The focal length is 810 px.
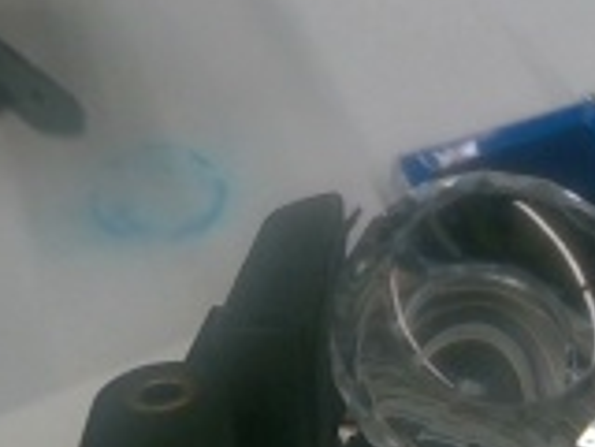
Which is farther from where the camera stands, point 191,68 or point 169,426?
point 191,68

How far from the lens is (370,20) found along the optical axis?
356 millimetres

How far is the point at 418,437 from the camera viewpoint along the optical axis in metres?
0.080

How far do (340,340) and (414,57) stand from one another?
0.273m

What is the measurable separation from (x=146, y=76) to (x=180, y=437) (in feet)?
0.948

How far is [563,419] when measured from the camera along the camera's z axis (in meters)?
0.078

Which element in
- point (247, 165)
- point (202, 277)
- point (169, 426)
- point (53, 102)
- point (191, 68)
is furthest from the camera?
point (191, 68)

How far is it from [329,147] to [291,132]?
1.7 cm

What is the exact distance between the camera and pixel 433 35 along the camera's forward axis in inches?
13.74

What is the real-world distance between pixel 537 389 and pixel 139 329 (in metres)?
0.208

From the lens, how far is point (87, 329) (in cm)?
27.7

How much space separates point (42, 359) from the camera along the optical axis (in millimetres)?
271

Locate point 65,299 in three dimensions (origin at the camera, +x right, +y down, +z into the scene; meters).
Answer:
(-0.076, 0.026, 0.284)

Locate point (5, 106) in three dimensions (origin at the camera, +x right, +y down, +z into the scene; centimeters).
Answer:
(-7.9, -3.2, 23.8)

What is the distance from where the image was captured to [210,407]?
71mm

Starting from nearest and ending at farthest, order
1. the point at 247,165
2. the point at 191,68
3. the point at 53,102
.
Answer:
1. the point at 53,102
2. the point at 247,165
3. the point at 191,68

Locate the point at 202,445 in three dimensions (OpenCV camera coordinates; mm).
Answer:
(-7, 18, 67)

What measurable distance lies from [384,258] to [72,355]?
205 millimetres

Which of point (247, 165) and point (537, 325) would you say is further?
point (247, 165)

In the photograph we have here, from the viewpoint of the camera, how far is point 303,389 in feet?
0.252

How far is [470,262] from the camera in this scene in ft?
0.285
